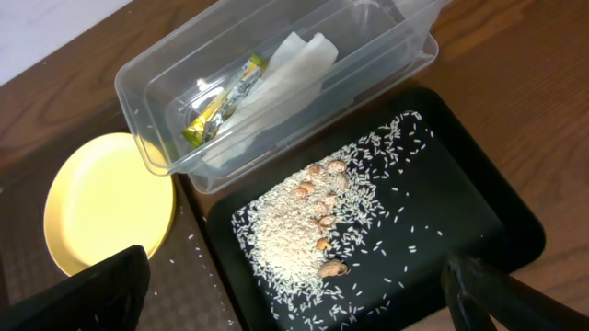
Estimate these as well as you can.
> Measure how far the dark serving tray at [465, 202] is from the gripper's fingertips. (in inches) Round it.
11 inches
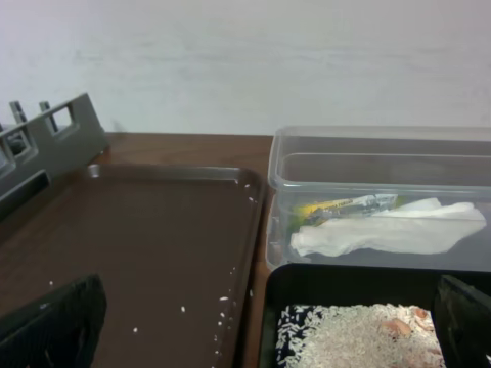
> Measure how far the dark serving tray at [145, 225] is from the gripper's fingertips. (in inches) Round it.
13 inches
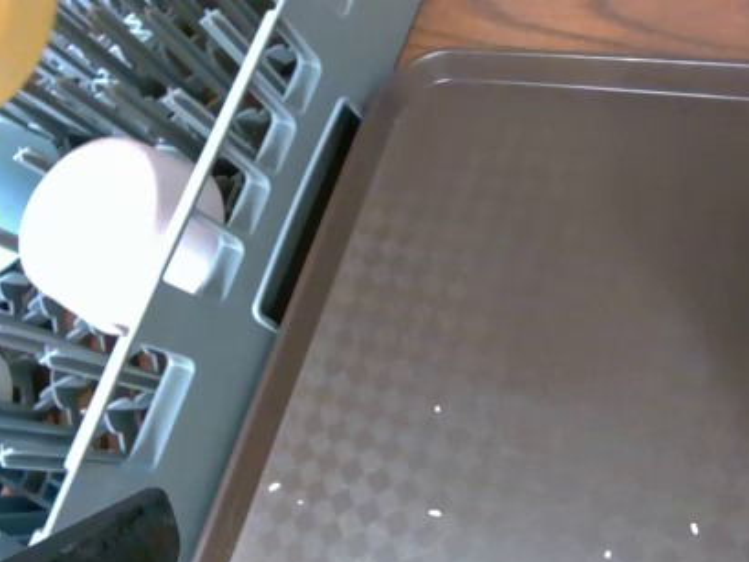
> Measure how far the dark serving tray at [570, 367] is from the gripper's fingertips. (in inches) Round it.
9 inches
